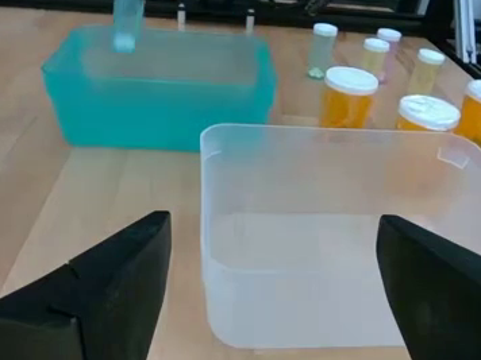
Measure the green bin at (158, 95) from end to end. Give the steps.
Actual span ≈ 18.1 cm
Endpoints: (47, 84), (275, 93)
Apparent span = √((275 − 47)² + (93 − 84)²) = 228 px
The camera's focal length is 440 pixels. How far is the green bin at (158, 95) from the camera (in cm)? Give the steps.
Distance = focal length × actual span / apparent span = 440 × 18.1 / 228 = 34.9 cm
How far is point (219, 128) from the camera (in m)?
0.289
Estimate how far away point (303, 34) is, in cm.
71.4
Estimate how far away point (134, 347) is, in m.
0.082
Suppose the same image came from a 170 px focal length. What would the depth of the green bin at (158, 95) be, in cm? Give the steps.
Distance = focal length × actual span / apparent span = 170 × 18.1 / 228 = 13.5 cm
